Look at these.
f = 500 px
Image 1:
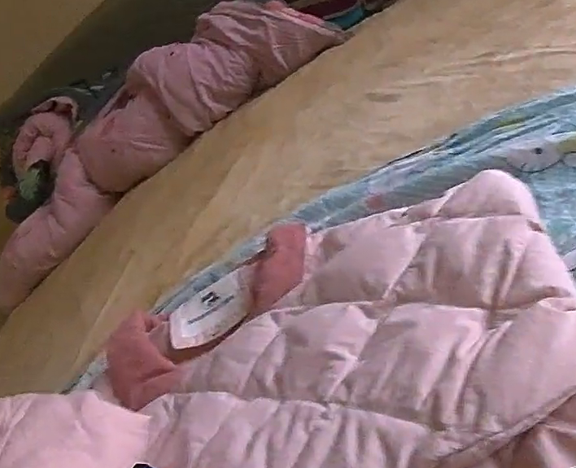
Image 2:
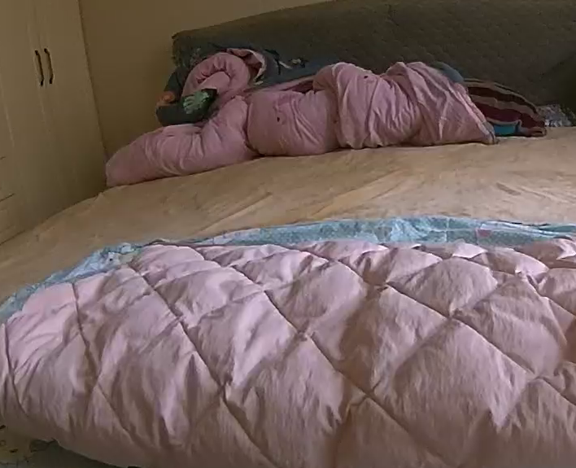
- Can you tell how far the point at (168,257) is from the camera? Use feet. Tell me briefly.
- Close to 1.7ft.
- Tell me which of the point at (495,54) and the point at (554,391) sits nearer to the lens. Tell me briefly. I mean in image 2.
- The point at (554,391) is closer to the camera.
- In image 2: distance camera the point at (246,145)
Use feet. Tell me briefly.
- I'd estimate 5.8ft.
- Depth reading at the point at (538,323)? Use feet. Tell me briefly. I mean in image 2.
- Approximately 0.9ft.
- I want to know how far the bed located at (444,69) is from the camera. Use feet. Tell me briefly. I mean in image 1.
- Looks like 2.2ft.
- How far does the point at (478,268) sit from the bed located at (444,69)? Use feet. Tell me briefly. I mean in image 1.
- Around 1.7ft, point to point.
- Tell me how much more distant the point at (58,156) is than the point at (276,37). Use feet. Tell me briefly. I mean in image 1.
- Around 1.2ft deeper.
